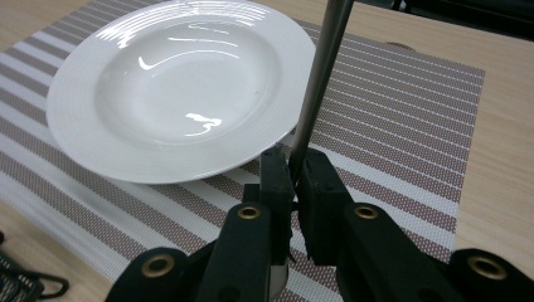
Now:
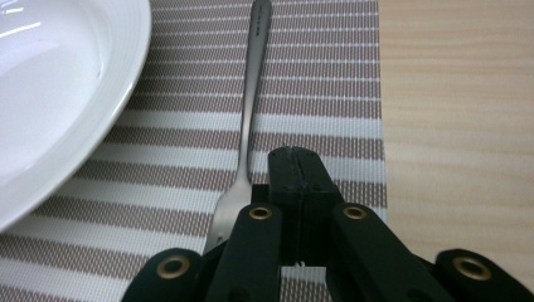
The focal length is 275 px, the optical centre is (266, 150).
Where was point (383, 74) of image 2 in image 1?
[468, 172]
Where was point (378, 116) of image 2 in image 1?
[457, 201]
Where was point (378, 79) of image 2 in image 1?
[463, 175]
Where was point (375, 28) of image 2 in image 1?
[470, 137]
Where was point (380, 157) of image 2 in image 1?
[452, 231]
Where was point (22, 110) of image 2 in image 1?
[201, 98]
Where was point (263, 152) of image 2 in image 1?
[366, 193]
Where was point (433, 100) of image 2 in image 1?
[502, 205]
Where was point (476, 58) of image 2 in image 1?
out of view
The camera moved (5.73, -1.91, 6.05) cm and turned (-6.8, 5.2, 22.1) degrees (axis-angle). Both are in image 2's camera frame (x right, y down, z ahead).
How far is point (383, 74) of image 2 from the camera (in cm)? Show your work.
Match in image 1: (468, 172)
Lens distortion: small
With the camera's turn undone = (468, 172) rotated by (6.8, -5.2, -22.1) degrees = (423, 70)
Shift in x = 423 − 383 = 40 px
Pixels from centre = 423 − 266 = 157 px
Depth = (focal length × move right − pixels from centre × move ahead) / shift = (275 × 5.73 − 157 × 6.05) / 40 = (1575.75 − 949.85) / 40 = 625.9 / 40 = 15.6 cm
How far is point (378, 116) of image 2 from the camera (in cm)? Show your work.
Match in image 1: (457, 201)
Lens distortion: small
With the camera's turn undone = (457, 201) rotated by (6.8, -5.2, -22.1) degrees = (421, 100)
Shift in x = 421 − 378 = 43 px
Pixels from centre = 421 − 266 = 155 px
Depth = (focal length × move right − pixels from centre × move ahead) / shift = (275 × 5.73 − 155 × 6.05) / 43 = (1575.75 − 937.75) / 43 = 638 / 43 = 14.8 cm
